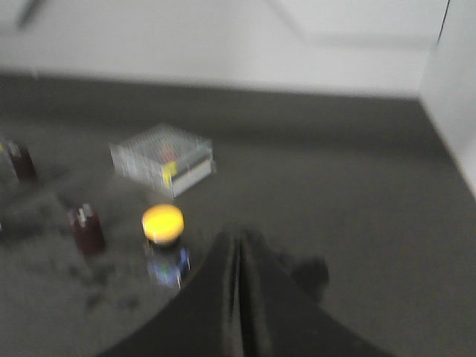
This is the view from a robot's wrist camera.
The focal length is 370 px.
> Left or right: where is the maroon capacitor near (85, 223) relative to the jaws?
Left.
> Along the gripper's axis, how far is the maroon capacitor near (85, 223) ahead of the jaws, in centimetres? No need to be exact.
Approx. 25 cm.
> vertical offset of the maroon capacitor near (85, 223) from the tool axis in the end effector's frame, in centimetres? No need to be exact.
Down 13 cm.
